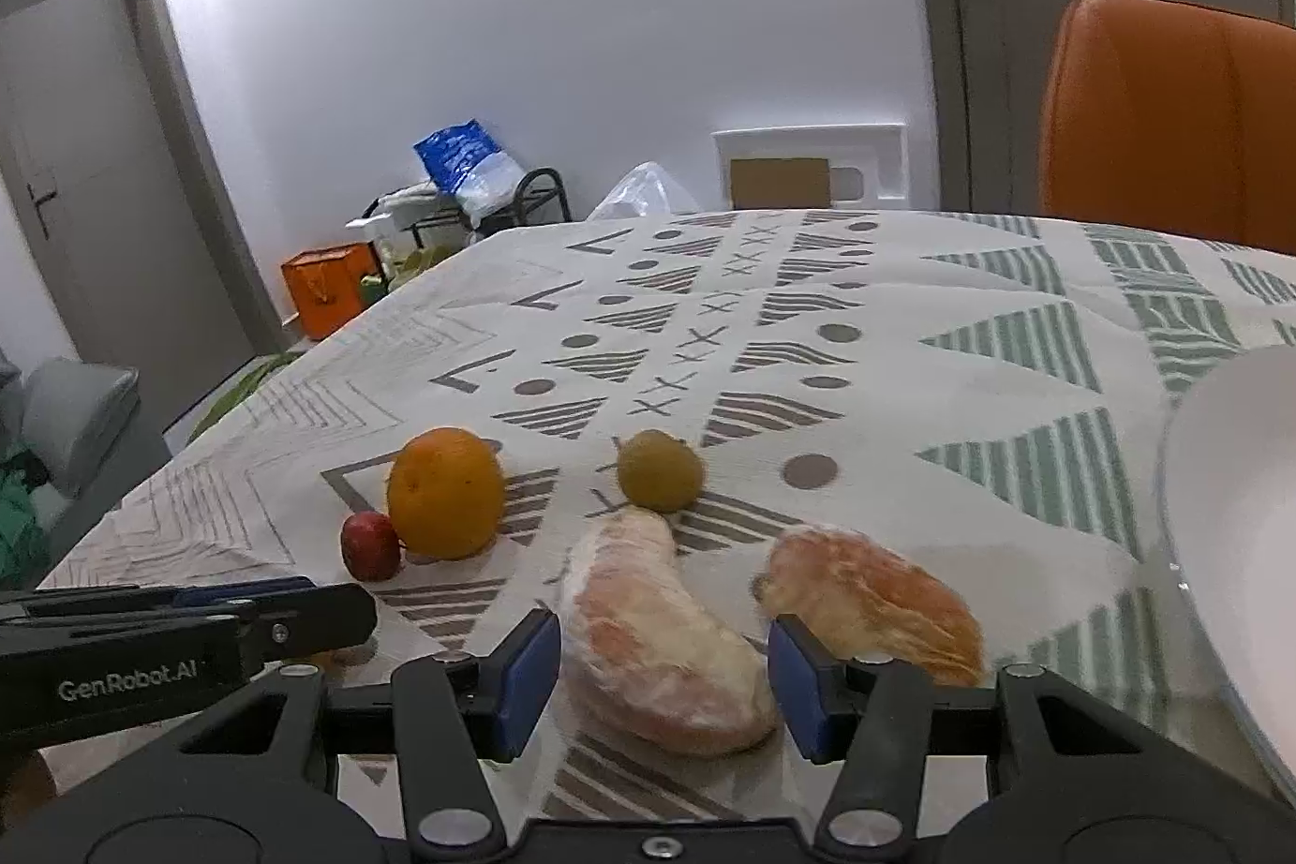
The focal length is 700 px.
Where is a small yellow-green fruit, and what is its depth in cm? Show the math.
Location: (660, 471)
Edges: (617, 459), (702, 484)
Span in pixels = sqrt((702 - 617)^2 + (484 - 459)^2) = 89 px
Physical span: about 2.8 cm
Distance from the camera = focal length * physical span / span in pixels = 700 * 2.8 / 89 = 22.0 cm
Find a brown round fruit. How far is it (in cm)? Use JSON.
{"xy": [368, 540], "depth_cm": 22.1}
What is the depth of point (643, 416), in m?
0.262
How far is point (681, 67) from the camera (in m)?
1.508
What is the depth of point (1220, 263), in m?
0.293
